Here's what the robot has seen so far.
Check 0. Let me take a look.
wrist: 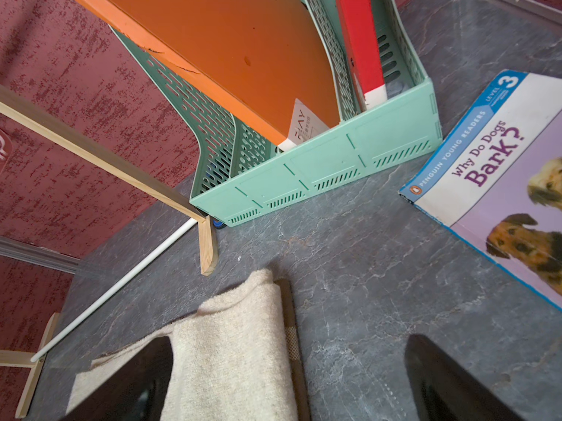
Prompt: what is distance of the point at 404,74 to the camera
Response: 33.9 cm

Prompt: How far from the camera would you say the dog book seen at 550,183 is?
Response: 19.9 cm

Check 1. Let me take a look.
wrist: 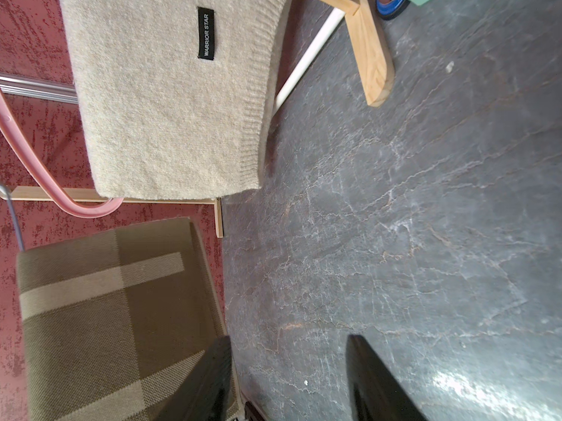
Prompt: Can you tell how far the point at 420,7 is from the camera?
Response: 21.4 cm

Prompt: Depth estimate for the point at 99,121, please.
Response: 27.2 cm

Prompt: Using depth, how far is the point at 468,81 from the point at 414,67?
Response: 5.1 cm

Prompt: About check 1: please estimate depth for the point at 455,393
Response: 19.4 cm

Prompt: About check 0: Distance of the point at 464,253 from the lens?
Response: 22.4 cm

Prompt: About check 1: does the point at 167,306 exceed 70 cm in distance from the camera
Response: No

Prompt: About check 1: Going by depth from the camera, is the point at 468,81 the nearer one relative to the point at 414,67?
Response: Yes

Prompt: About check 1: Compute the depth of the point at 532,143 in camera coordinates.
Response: 15.3 cm

